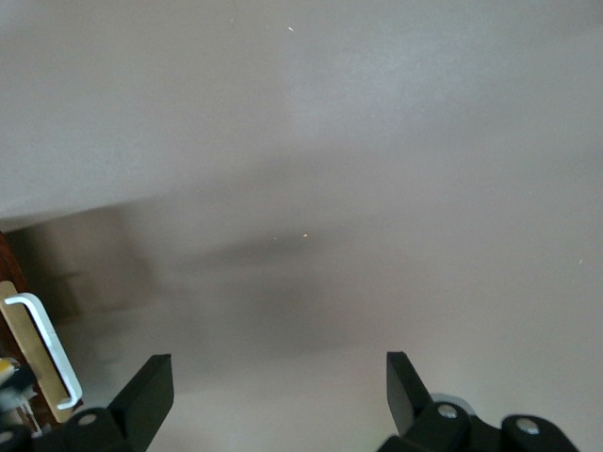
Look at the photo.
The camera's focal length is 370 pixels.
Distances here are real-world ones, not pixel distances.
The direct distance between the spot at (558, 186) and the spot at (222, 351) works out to 55.6 cm.
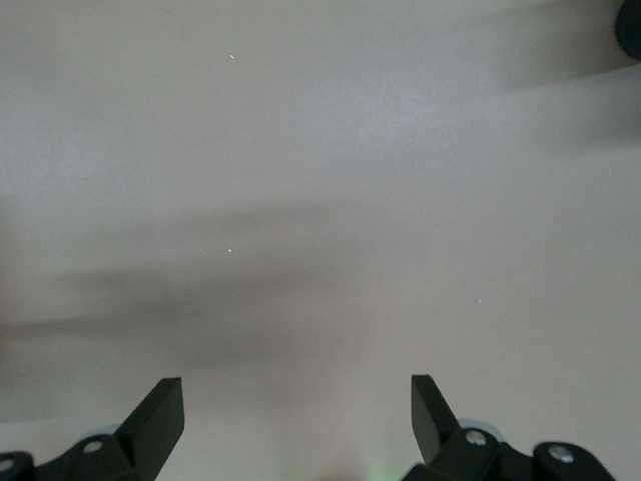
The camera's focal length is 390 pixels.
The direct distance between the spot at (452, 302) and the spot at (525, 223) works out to 15.7 cm.
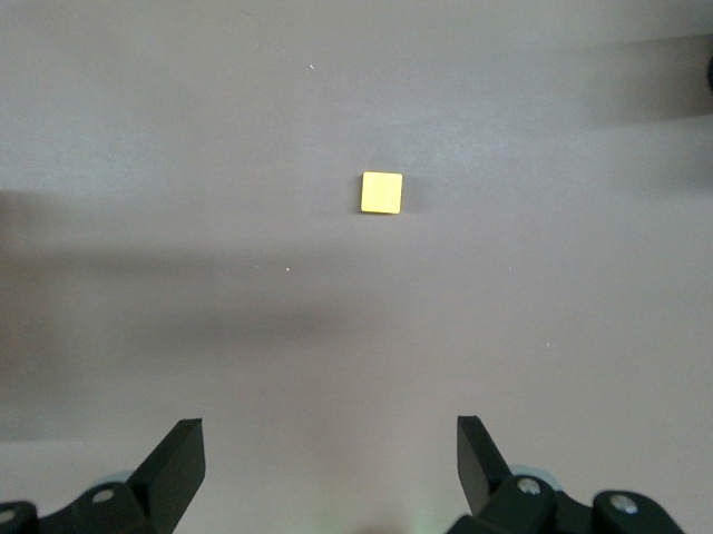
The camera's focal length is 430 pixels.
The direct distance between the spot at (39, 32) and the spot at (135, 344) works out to 44.3 cm.
